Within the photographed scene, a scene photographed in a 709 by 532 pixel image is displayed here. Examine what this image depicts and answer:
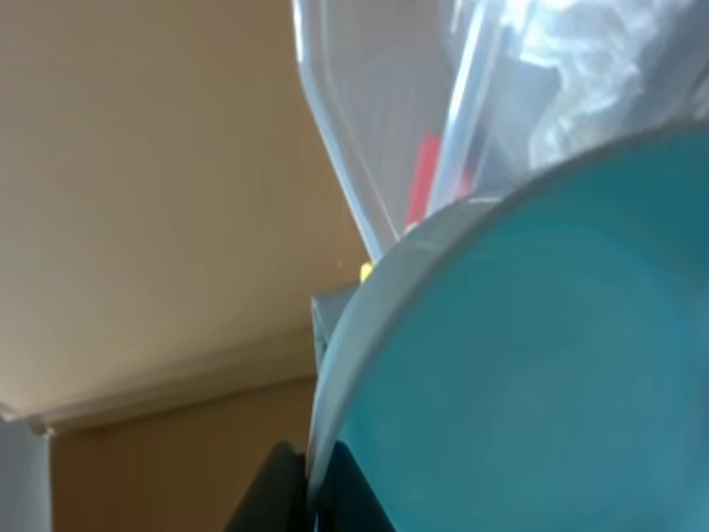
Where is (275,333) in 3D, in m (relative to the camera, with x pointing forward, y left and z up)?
(1.302, 0.177, -0.148)

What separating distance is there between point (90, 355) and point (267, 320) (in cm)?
35.5

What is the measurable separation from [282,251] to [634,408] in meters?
0.878

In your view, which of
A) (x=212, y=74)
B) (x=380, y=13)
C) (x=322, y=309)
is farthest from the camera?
(x=322, y=309)

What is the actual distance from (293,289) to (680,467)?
1.009 metres

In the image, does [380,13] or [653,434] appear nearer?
[653,434]

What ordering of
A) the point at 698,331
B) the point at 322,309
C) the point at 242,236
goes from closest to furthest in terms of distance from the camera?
the point at 698,331 → the point at 322,309 → the point at 242,236

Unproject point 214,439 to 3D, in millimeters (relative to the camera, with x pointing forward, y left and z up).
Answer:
(1274, 305, -376)

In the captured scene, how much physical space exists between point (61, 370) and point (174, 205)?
1.801 feet

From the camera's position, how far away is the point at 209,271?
992mm

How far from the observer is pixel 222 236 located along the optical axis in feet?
3.002

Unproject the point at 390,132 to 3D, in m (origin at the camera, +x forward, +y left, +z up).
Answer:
(0.345, -0.020, 0.077)

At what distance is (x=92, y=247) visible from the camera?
830mm

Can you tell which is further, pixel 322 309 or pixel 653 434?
pixel 322 309

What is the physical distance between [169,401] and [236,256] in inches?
20.49

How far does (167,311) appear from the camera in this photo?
106.8cm

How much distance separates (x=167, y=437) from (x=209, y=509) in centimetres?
18.2

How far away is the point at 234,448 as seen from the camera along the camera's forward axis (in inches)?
49.70

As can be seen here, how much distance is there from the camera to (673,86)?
203mm

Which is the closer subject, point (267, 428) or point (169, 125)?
point (169, 125)

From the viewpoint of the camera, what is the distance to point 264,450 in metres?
1.255

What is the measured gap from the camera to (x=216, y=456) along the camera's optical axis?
126.0 cm

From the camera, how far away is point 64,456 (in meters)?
1.286
